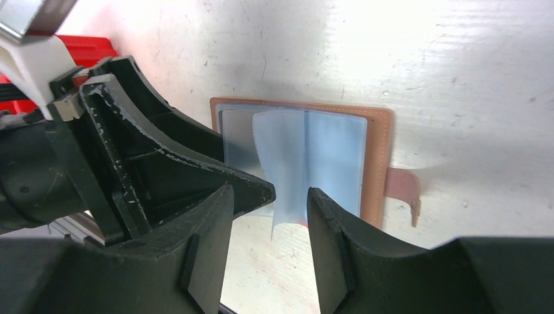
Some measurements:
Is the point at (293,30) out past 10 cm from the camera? Yes.
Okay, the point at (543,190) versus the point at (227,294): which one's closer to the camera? The point at (543,190).
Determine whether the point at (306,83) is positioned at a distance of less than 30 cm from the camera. Yes.
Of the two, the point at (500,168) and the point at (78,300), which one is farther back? The point at (500,168).
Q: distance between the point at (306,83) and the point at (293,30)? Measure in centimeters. Around 4 cm.
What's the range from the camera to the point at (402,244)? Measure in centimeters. Around 7 cm.
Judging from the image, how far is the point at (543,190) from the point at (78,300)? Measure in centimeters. Around 21 cm.
